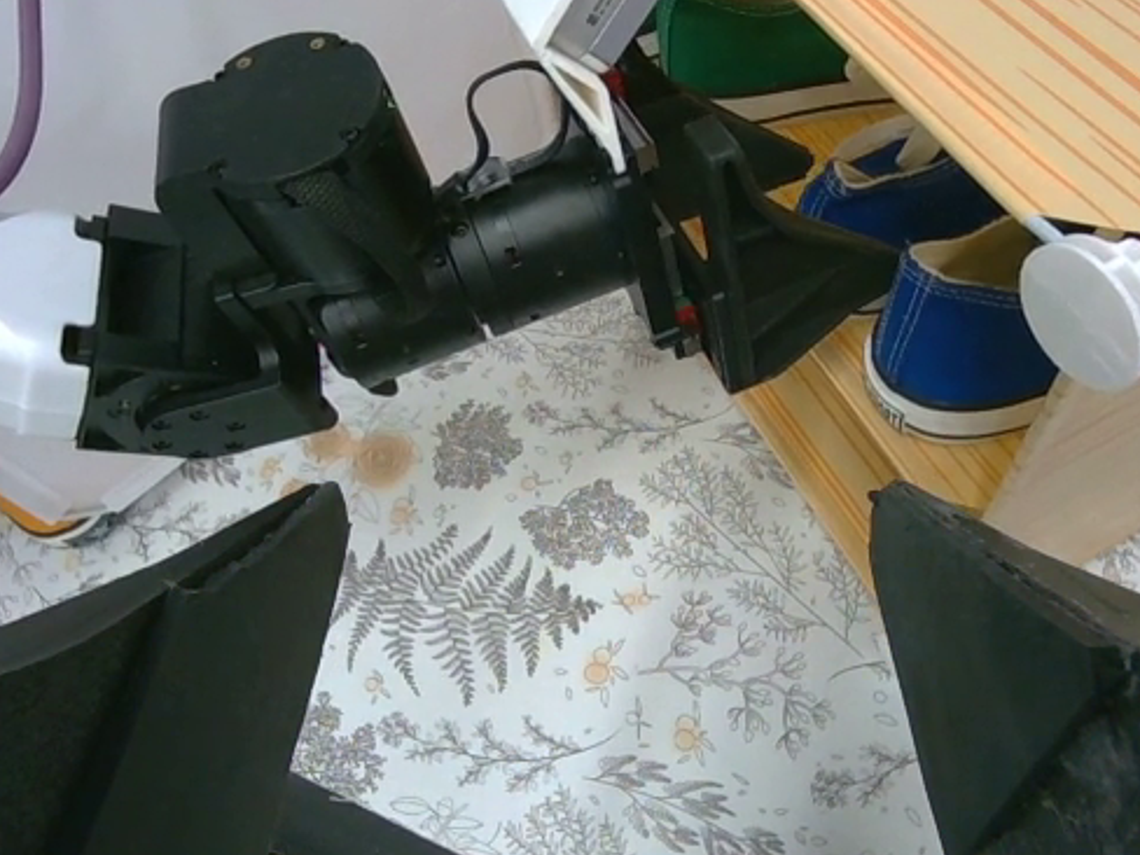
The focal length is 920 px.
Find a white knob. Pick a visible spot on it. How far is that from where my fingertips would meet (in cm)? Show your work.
Where the fingertips would meet: at (604, 506), depth ≈ 14.9 cm
White knob: at (1101, 304), depth ≈ 19.2 cm
Ahead = object depth - fingertip depth = 19.2 - 14.9 = 4.3 cm
Right of the fingertips ≈ 10.5 cm
Down from the fingertips ≈ -3.7 cm
Distance = sqrt(ahead^2 + right^2 + down^2) = sqrt(4.3^2 + 10.5^2 + (-3.7)^2) = 11.9 cm
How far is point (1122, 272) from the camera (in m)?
0.186
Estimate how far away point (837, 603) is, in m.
0.493
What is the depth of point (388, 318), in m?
0.298
